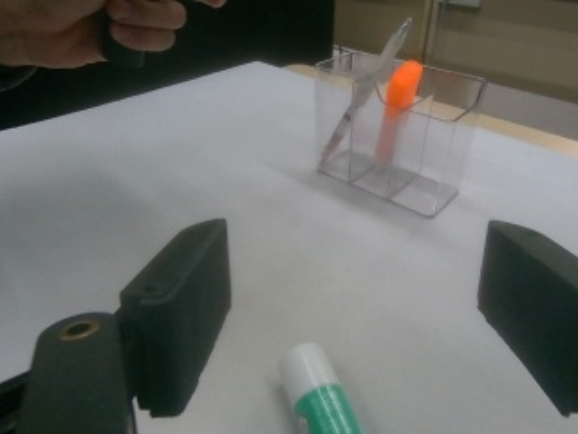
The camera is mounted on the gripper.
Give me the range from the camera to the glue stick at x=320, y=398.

It's about 6.9 inches away.

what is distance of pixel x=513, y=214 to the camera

That's 12.5 inches.

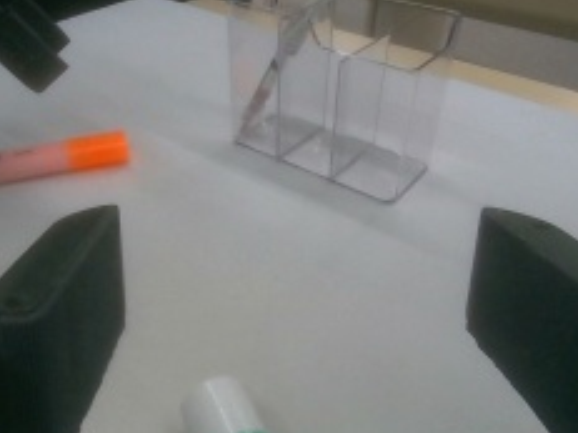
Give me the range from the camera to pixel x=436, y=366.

It's about 9.5 inches away.

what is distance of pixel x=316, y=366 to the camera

That's 9.4 inches.

